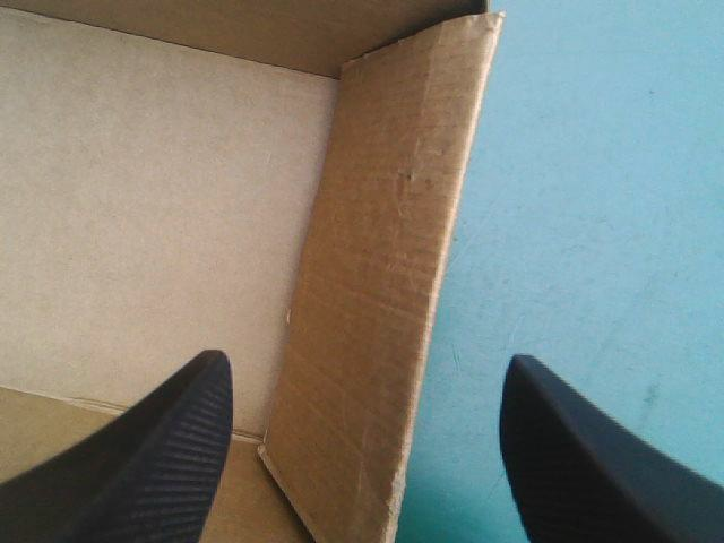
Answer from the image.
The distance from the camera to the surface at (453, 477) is 27.0 cm.
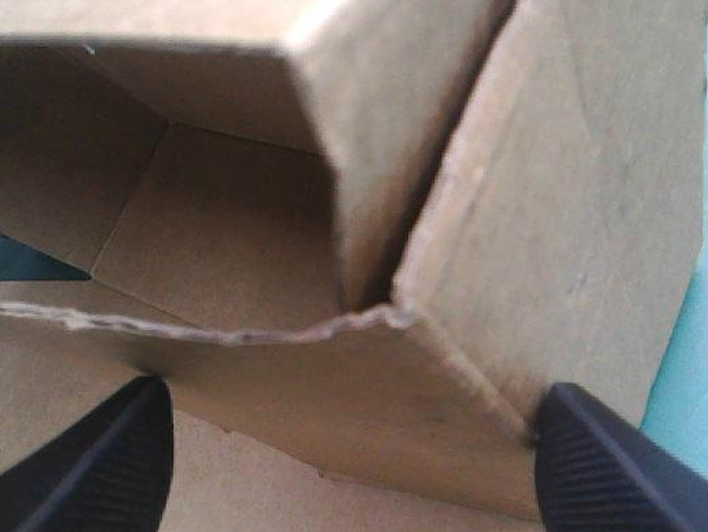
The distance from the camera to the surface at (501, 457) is 13.5 cm.
